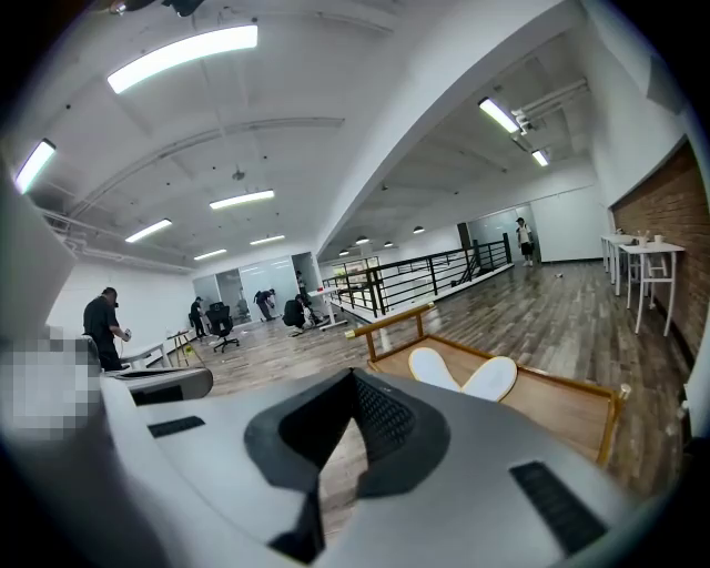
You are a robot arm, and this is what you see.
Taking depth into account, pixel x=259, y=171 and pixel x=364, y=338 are 3.86m apart.
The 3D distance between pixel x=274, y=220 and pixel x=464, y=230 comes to 6.83m.
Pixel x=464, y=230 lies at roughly 5.26m from the camera.
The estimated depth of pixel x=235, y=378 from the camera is 1.86m.
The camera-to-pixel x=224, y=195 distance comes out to 3.21m.
